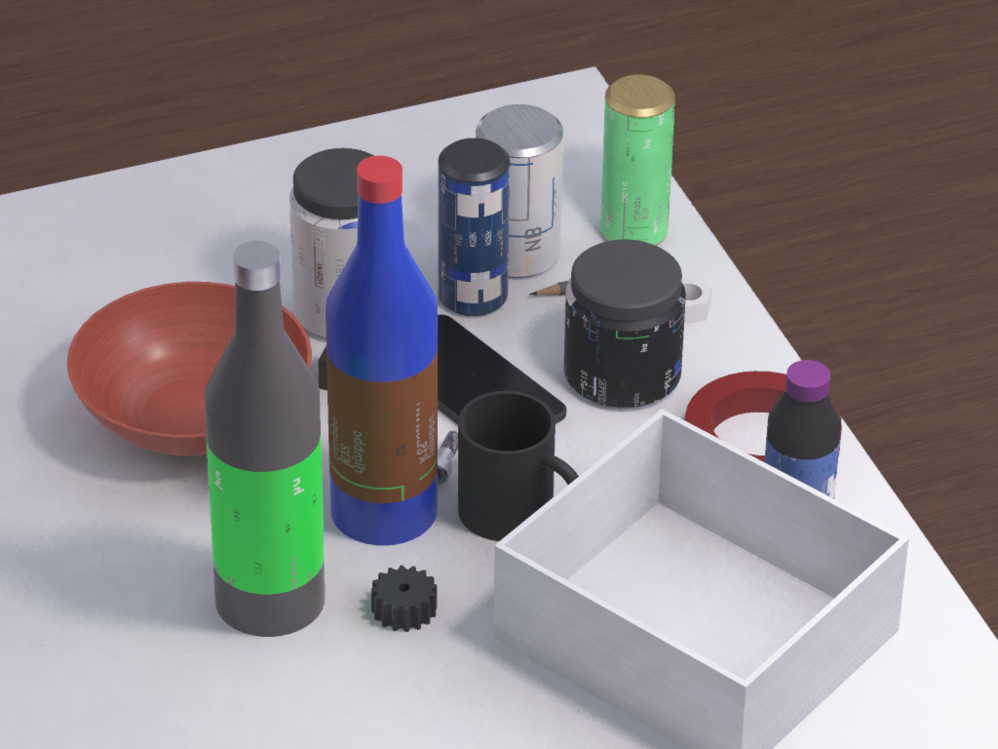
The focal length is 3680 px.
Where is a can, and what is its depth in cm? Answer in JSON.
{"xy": [530, 183], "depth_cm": 276.2}
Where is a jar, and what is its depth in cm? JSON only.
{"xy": [624, 324], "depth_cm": 265.2}
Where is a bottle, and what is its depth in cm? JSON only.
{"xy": [264, 463], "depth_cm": 241.6}
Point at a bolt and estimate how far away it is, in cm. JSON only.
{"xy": [446, 455], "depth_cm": 264.2}
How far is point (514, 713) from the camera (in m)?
2.463
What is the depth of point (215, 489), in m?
2.453
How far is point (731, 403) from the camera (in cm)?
269.0
